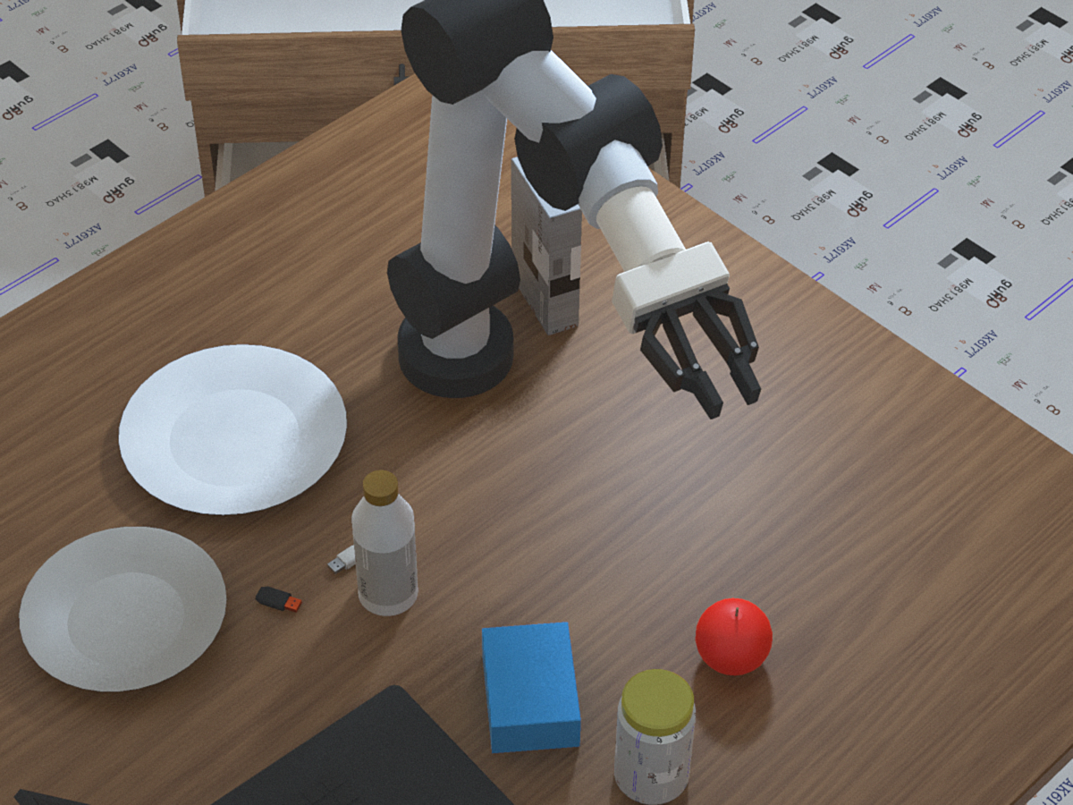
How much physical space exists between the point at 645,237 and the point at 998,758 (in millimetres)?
539

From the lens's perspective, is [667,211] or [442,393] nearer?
[442,393]

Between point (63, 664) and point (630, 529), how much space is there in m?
0.529

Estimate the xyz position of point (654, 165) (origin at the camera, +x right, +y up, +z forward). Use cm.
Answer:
(17.7, 35.7, 327.7)

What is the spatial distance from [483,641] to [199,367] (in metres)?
0.452

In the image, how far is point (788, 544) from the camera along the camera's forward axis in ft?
6.633

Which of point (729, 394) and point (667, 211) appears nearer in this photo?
point (729, 394)

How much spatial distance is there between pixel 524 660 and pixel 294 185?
2.295ft

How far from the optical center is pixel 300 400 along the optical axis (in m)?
2.127

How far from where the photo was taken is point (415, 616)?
1.963 m

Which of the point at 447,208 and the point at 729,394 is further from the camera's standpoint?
the point at 729,394

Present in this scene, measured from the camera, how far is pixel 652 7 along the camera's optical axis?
2.952 metres

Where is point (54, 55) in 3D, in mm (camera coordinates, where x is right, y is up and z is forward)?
(-811, 584, 3664)

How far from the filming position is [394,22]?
115.19 inches

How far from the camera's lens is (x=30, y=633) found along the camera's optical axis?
192.3 centimetres

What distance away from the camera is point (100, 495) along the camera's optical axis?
2056 mm

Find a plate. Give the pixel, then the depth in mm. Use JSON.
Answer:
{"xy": [122, 608], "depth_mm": 1962}

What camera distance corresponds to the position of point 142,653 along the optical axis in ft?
6.328
